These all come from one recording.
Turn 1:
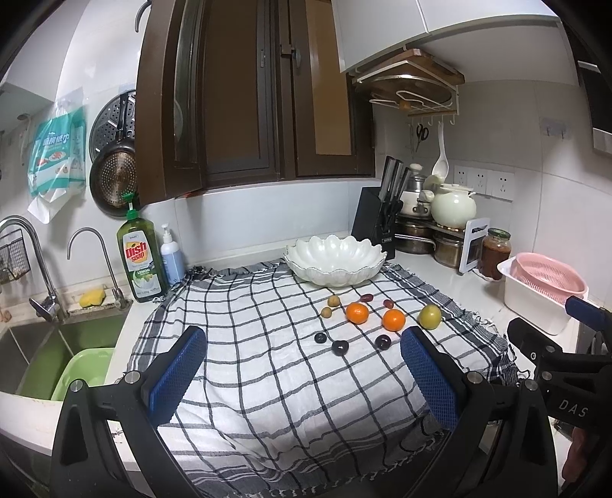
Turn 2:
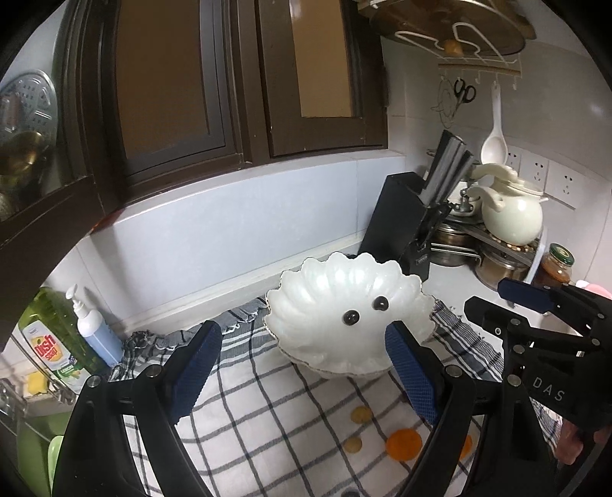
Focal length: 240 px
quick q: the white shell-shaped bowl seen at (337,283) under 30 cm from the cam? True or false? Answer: False
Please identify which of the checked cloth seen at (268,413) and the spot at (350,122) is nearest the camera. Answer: The checked cloth seen at (268,413)
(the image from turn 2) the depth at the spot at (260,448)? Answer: 23.6 cm
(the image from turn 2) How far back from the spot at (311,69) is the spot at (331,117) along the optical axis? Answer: 7.8 cm
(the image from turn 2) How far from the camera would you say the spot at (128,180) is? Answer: 38.3 cm
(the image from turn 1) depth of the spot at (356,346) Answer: 39.3 cm
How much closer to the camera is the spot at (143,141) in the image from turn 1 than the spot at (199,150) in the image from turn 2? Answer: 12.7 cm
